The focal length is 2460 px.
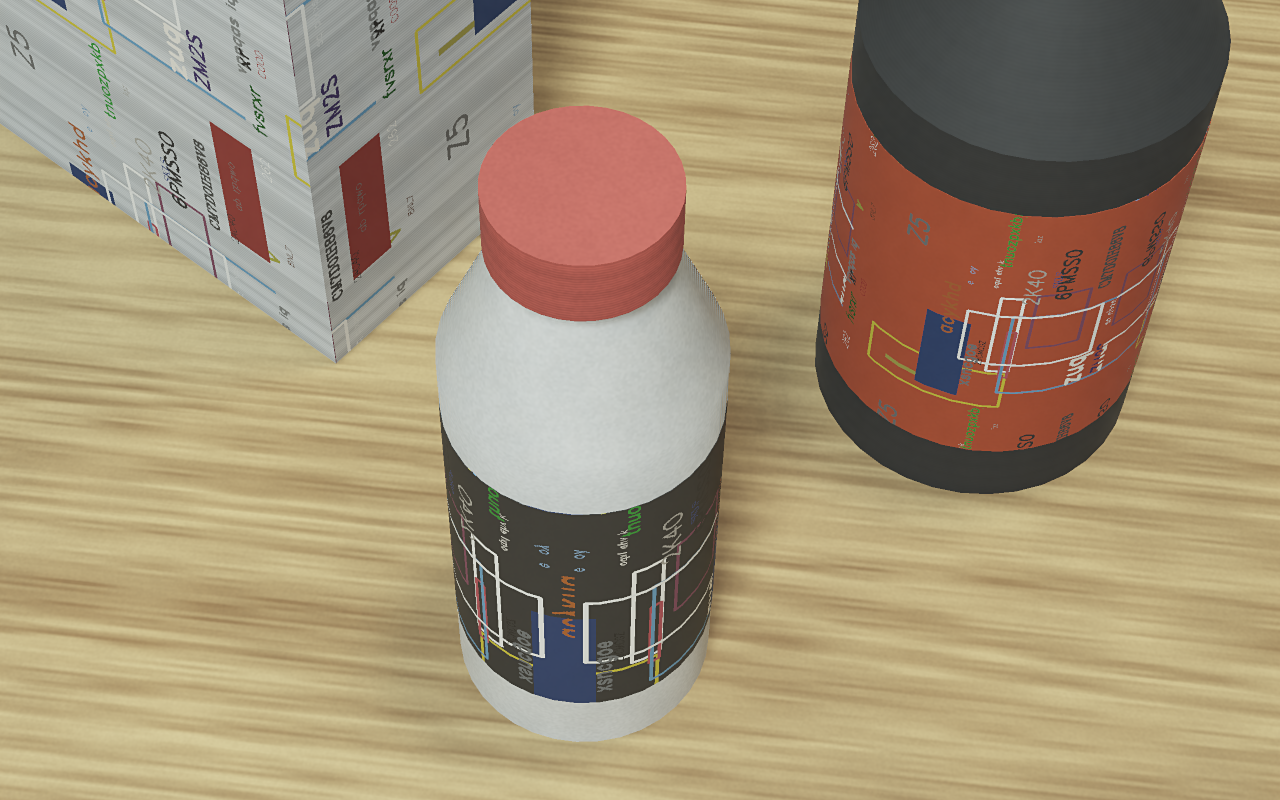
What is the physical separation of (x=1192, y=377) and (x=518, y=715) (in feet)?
0.509

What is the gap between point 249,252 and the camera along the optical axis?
1.588ft

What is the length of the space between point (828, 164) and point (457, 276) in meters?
0.084

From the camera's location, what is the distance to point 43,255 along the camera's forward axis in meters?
0.507

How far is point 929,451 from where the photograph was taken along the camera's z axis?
46.9 cm

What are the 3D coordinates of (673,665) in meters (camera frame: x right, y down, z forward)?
(0.006, 0.047, 0.435)

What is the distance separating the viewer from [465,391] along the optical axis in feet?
1.229

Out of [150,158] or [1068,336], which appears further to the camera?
[150,158]

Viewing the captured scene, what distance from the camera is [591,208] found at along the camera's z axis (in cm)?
35.0

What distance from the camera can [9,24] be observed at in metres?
0.489

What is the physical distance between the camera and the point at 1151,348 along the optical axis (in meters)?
0.498

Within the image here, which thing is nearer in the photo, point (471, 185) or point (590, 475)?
point (590, 475)

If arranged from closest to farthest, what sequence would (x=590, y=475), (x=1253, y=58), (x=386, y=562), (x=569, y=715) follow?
(x=590, y=475)
(x=569, y=715)
(x=386, y=562)
(x=1253, y=58)

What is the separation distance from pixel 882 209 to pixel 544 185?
0.305 feet

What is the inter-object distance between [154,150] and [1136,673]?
214mm

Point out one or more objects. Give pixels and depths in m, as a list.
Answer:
- bottle [583,429]: 0.368 m

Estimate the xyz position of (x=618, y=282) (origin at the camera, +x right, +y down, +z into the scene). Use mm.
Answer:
(-3, -17, 349)

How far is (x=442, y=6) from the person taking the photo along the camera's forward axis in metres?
0.450
